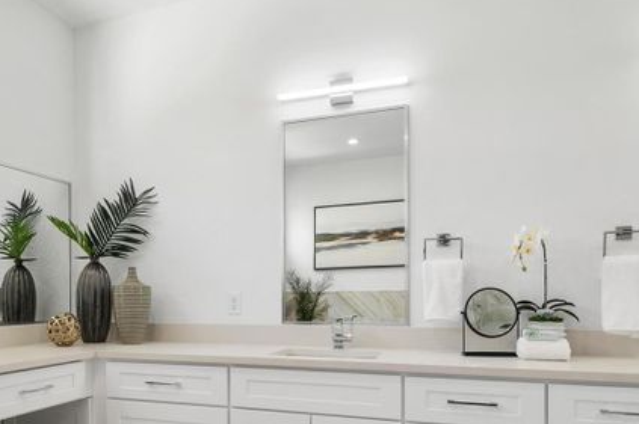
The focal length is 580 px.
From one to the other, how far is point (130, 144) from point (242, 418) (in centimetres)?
170

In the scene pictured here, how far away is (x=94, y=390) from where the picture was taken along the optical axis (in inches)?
92.4

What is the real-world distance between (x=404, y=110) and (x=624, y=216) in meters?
0.99

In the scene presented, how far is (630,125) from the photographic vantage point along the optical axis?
2524 mm

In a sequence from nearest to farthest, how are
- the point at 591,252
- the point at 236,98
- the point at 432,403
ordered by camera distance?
the point at 432,403
the point at 591,252
the point at 236,98

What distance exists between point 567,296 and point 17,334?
98.2 inches

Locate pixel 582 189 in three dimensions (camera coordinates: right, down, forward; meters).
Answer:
(1.03, -0.07, 2.53)

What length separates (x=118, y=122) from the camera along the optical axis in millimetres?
3187

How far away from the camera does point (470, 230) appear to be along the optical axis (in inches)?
103

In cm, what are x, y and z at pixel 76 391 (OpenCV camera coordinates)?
(-101, 74, 223)

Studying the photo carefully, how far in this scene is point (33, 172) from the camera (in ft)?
9.58

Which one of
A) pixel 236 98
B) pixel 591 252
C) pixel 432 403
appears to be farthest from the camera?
pixel 236 98

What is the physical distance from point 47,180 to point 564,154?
2.46 metres

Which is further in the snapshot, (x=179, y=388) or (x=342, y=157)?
(x=342, y=157)

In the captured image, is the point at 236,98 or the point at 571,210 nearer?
the point at 571,210

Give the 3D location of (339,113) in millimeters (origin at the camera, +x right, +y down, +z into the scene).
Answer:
(69, -439, 2857)

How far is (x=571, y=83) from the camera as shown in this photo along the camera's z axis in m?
2.61

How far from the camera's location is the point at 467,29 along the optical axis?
2766 millimetres

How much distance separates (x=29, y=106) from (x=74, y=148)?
35cm

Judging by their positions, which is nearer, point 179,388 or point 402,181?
point 179,388

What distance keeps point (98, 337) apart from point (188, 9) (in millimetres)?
1754

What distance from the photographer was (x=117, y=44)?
10.7ft

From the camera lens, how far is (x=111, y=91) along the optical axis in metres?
3.22
